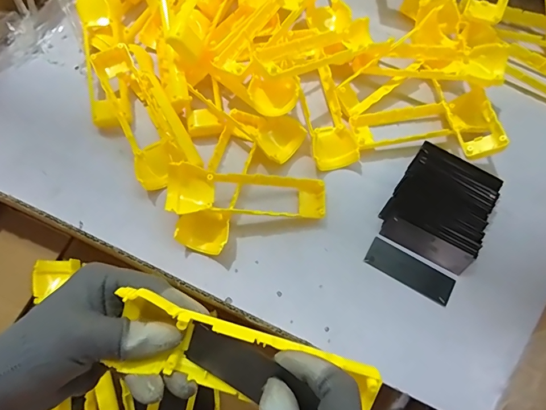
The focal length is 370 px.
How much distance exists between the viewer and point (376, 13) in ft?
1.64

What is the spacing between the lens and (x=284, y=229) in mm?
401

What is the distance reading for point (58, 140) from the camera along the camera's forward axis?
432 millimetres

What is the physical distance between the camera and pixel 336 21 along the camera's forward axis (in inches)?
17.67

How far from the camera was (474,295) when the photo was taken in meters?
0.38

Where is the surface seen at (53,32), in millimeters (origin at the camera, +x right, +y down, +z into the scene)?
(-281, -221, 475)

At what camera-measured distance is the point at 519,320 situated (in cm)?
38.0

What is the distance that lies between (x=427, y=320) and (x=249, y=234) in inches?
7.95

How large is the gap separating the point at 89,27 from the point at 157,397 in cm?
41.5

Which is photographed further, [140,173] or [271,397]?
[140,173]

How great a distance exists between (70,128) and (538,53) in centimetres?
58.2

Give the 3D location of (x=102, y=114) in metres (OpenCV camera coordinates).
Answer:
(-0.189, -0.100, 0.412)

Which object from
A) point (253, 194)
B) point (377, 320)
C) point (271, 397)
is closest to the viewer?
point (271, 397)

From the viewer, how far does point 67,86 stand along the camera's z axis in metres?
0.46

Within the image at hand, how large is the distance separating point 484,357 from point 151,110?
44.0 cm

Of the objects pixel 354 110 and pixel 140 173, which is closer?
pixel 140 173

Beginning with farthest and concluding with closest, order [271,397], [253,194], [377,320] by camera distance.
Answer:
[253,194] > [377,320] > [271,397]

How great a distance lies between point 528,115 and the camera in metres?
0.47

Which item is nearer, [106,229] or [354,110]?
[106,229]

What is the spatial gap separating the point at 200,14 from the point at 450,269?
41.8 cm

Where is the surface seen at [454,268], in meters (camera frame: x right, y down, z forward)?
(0.189, 0.066, 0.388)

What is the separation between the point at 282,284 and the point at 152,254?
140mm

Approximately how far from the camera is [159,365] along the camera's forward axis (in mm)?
226
